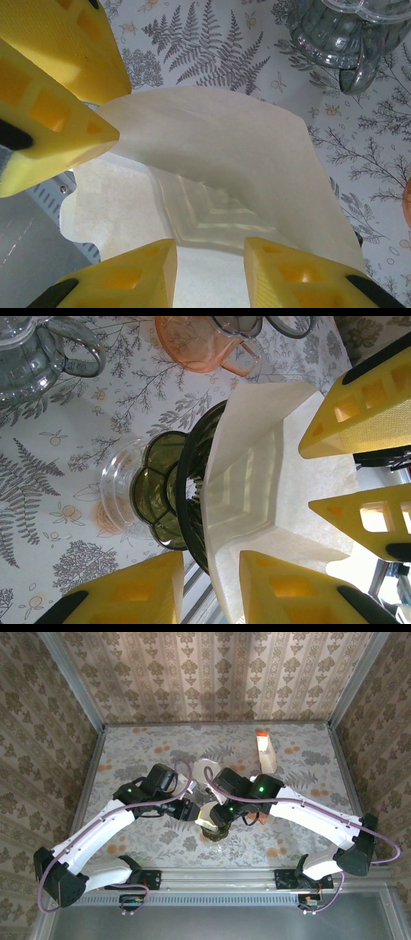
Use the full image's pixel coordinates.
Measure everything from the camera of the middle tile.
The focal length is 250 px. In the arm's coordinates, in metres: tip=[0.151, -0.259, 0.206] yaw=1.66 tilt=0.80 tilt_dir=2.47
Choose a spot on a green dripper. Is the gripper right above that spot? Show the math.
Green dripper: at (162, 484)
Spot straight below the gripper: (185, 552)
Error right in the picture ≈ 0.021 m (measured in the arm's xy plane; from this camera angle, the point appears left of the landing spot)
Error up in the picture ≈ 0.033 m
Picture right, in the arm's axes = (cos(yaw), sin(yaw)) = (cos(1.66), sin(1.66)) = (-0.089, 0.996)
Picture up, in the arm's axes = (-sin(yaw), cos(yaw)) = (-0.996, -0.089)
Move = error right · picture right + error up · picture up = 0.021 · (-0.089, 0.996) + 0.033 · (-0.996, -0.089) = (-0.035, 0.018) m
Target = tip + move = (0.151, -0.259) + (-0.035, 0.018) = (0.116, -0.241) m
Distance to move = √((-0.035)² + 0.018²) = 0.039 m
Lined up (within 0.02 m)? 0.039 ≥ 0.02, so no
